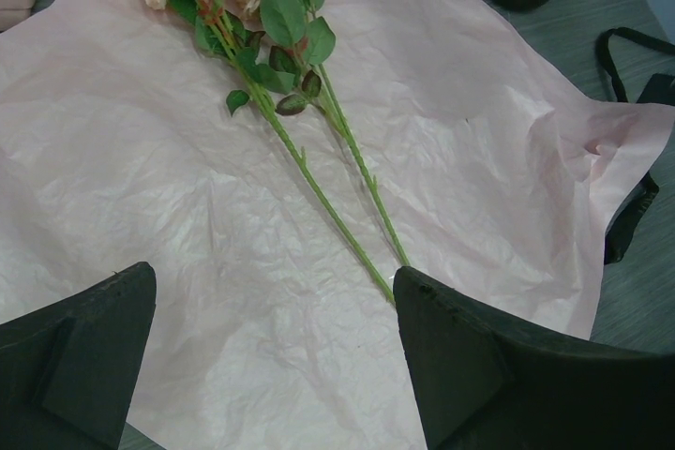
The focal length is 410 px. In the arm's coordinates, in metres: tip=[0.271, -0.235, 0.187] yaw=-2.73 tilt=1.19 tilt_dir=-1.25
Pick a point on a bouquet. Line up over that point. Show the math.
Bouquet: at (276, 53)
Going straight down, the gripper lands at: (223, 316)
Offset right in the picture: about 0.032 m
Offset up in the picture: about 0.221 m
Picture right, in the arm's axes = (cos(yaw), sin(yaw)) = (cos(-2.73), sin(-2.73)) = (-0.916, -0.400)
Picture up, in the arm's axes = (-sin(yaw), cos(yaw)) = (0.400, -0.916)
Move = offset right * picture right + offset up * picture up = 0.032 * (-0.916, -0.400) + 0.221 * (0.400, -0.916) = (0.059, -0.215) m
Goal = tip + move = (0.271, -0.235) + (0.059, -0.215) = (0.330, -0.450) m
Distance to move = sqrt(0.059^2 + (-0.215)^2) = 0.223 m
Lined up already (within 0.02 m)? 0.223 >= 0.02, so no
